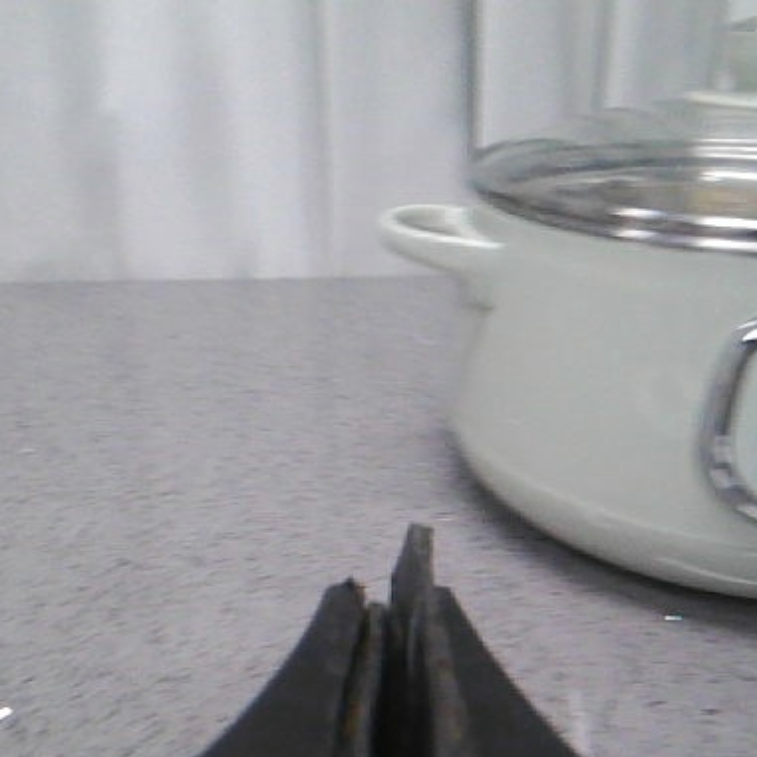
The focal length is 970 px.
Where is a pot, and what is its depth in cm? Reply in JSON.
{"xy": [748, 376], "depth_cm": 29.5}
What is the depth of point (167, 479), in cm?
44.6
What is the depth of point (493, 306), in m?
0.362
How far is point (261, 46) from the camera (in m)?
0.699
